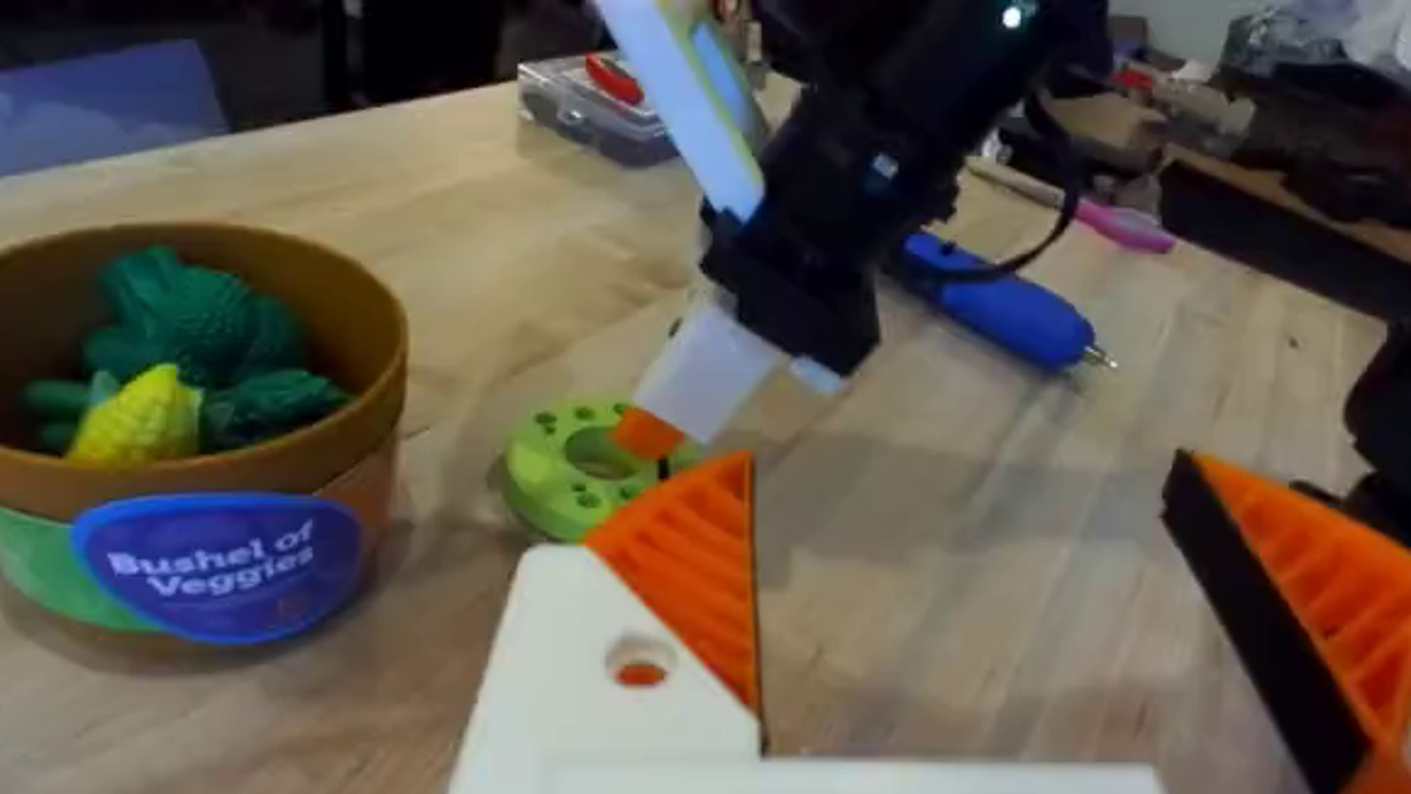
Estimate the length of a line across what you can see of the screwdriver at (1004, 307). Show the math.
Real size ≈ 4.5 cm
Endpoints: (986, 339), (1020, 280)
Size in the image = √((1020 - 986)² + (339 - 280)²) = 68 px
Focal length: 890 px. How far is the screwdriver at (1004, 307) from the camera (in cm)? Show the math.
Depth = focal length × real size / size in the image = 890 × 4.5 / 68 = 58.9 cm
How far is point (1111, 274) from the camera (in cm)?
76.1
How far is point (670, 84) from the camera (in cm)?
26.8
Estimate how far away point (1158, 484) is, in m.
0.520
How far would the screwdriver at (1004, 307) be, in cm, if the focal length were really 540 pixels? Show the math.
Depth = focal length × real size / size in the image = 540 × 4.5 / 68 = 35.7 cm
